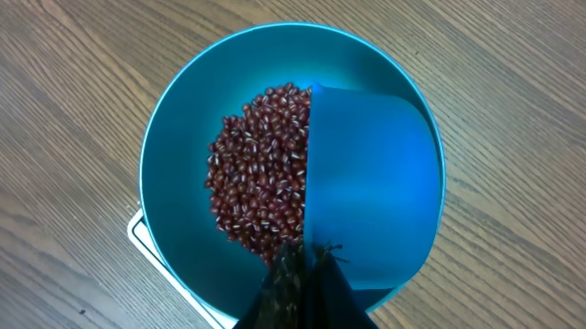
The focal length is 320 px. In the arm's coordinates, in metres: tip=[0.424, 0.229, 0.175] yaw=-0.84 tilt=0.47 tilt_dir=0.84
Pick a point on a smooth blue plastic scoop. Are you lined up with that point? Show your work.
Smooth blue plastic scoop: pixel (374, 185)
Going straight down, the gripper lands at: (325, 198)
Offset right in the picture ≈ 0.019 m
Offset up in the picture ≈ 0.023 m
Picture right, in the arm's axes = (cos(yaw), sin(yaw)) = (cos(-0.84), sin(-0.84)) = (0.667, -0.745)
Picture up, in the arm's axes = (-sin(yaw), cos(yaw)) = (0.745, 0.667)
Move = offset right · picture right + offset up · picture up = 0.019 · (0.667, -0.745) + 0.023 · (0.745, 0.667) = (0.030, 0.001) m
Goal = tip + move = (0.424, 0.229) + (0.030, 0.001) = (0.454, 0.230) m
Length of the move = √(0.030² + 0.001²) = 0.030 m
Lined up (within 0.02 m)? 0.030 ≥ 0.02, so no
